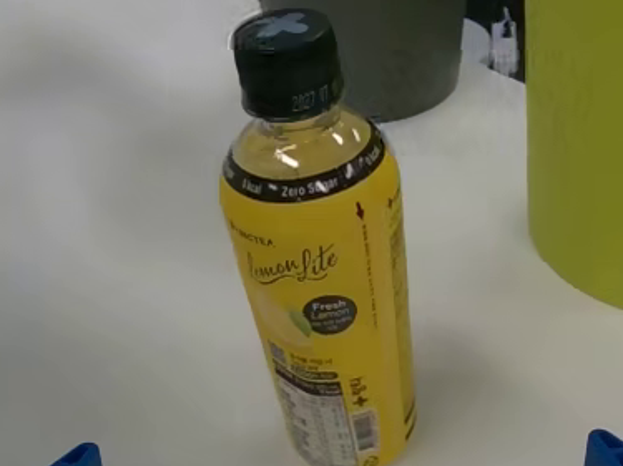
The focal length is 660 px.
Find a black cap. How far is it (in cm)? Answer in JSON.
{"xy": [286, 65], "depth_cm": 18.4}
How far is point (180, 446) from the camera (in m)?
0.332
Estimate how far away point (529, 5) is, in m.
0.325
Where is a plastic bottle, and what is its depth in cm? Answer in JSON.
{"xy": [313, 216], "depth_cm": 20.3}
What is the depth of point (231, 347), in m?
0.380
